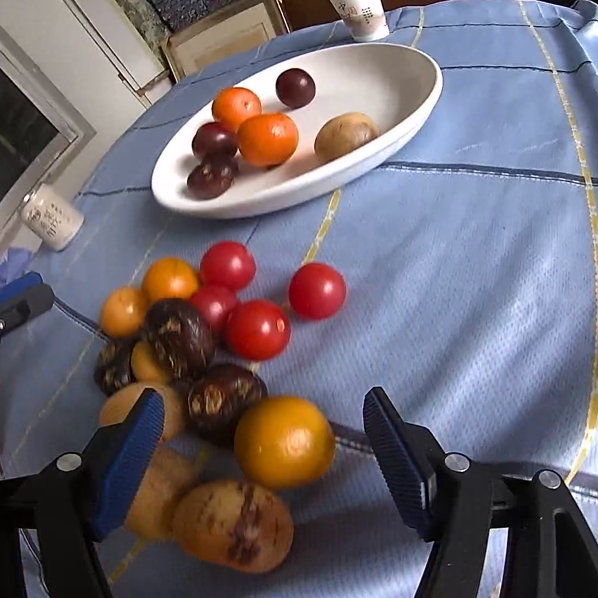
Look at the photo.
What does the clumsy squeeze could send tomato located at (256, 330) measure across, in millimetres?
roughly 31 mm
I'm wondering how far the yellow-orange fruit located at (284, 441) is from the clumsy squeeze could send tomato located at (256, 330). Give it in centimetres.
Somewhere around 5.6 cm.
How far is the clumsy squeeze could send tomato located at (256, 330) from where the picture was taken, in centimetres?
The camera is 15.5 cm from the clumsy squeeze could send tomato located at (256, 330).
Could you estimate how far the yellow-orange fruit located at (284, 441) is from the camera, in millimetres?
Somewhere near 112 mm.
